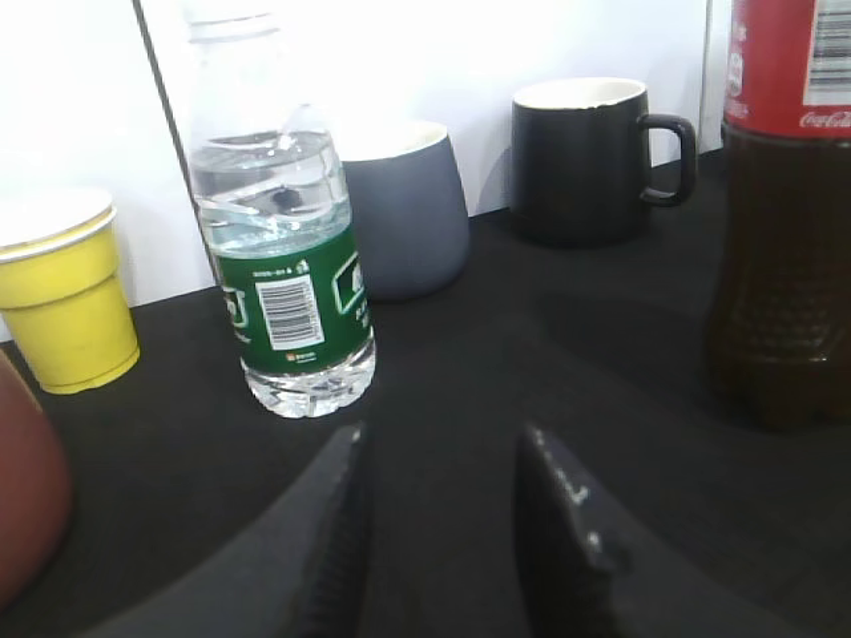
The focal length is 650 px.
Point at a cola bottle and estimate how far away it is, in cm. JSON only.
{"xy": [778, 326], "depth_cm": 22.6}
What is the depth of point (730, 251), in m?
0.237
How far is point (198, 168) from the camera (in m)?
0.243
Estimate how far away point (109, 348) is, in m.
0.324
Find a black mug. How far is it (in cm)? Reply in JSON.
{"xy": [583, 193], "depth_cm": 38.9}
